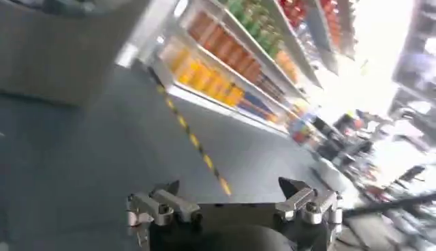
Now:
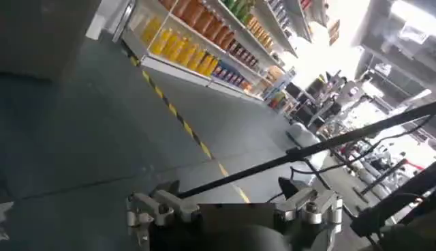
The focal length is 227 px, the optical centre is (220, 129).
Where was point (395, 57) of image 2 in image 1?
[432, 95]
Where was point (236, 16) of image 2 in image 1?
[264, 49]
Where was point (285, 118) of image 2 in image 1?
[309, 152]
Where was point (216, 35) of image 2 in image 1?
[243, 67]
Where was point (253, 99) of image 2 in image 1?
[277, 131]
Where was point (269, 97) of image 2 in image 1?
[294, 130]
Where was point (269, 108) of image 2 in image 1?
[293, 141]
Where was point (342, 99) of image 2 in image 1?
[373, 137]
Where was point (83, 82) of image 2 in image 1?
[107, 109]
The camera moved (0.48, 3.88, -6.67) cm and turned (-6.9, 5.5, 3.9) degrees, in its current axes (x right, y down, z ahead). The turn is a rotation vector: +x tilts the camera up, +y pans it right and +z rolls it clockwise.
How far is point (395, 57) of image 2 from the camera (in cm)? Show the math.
Match in image 1: (432, 95)
Lens distortion: small
Without the rotation = (432, 95) rotated by (6.9, -5.5, -3.9) degrees = (396, 57)
Disparity in x = 396 - 395 = 1 px, too small to triangulate
Depth ~ 577.9 cm
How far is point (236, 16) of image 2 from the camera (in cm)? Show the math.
Match in image 1: (264, 49)
Lens distortion: small
Without the rotation = (264, 49) rotated by (6.9, -5.5, -3.9) degrees = (237, 16)
Disparity in x = 237 - 236 = 1 px, too small to triangulate
Depth ~ 204.1 cm
